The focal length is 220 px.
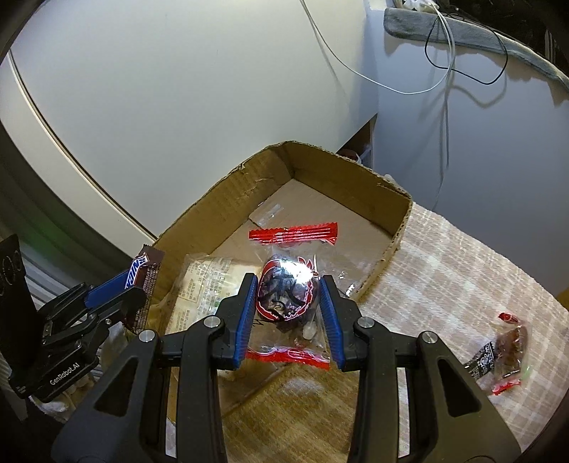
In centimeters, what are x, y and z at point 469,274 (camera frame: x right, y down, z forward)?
(18.0, 4.8, 15.4)

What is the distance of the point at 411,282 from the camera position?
17.2 centimetres

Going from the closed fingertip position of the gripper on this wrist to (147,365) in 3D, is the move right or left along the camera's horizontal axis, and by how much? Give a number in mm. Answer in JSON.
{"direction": "left", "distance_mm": 45}

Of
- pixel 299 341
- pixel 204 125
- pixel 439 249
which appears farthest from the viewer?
pixel 204 125

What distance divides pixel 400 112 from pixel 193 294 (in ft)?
2.083

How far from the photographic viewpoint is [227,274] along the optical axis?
0.585ft

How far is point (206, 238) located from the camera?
0.781 ft

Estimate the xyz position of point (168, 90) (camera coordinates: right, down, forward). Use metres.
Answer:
(-0.132, -0.152, 0.187)

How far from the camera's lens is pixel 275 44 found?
0.242m

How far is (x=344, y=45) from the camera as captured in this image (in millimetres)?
329

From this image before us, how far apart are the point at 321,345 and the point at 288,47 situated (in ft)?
1.233

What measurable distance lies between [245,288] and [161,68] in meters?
0.243

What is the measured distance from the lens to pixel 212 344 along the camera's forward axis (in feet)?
0.221

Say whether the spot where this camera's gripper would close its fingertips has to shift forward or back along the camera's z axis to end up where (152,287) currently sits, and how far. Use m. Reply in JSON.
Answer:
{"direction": "forward", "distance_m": 0.019}

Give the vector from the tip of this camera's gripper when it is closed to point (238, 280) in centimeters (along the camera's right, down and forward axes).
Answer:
(-4.1, 0.9, 4.7)

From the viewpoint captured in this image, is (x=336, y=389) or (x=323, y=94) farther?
(x=323, y=94)

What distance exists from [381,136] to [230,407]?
737 millimetres

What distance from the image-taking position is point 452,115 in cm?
37.5

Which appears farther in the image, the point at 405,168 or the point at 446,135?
the point at 405,168

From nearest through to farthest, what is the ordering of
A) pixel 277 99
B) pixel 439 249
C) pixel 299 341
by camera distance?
1. pixel 299 341
2. pixel 439 249
3. pixel 277 99

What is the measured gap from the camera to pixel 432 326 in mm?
144

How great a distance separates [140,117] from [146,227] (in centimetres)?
14.1

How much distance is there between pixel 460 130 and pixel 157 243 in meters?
0.656

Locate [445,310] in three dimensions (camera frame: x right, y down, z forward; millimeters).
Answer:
(143, 76, 147)

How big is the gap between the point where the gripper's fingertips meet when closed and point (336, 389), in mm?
107

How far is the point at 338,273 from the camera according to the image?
0.195 m

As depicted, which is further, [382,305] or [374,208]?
[374,208]
